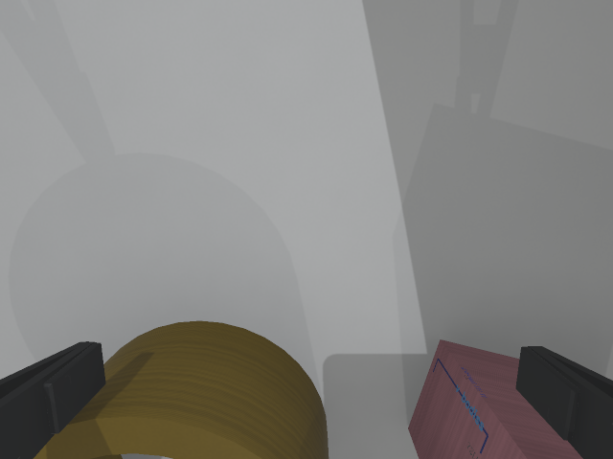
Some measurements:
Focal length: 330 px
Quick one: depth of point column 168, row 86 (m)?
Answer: 0.108
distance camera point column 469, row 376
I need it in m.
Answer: 0.101
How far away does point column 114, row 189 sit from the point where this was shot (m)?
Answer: 0.115
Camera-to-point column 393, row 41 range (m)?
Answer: 0.104
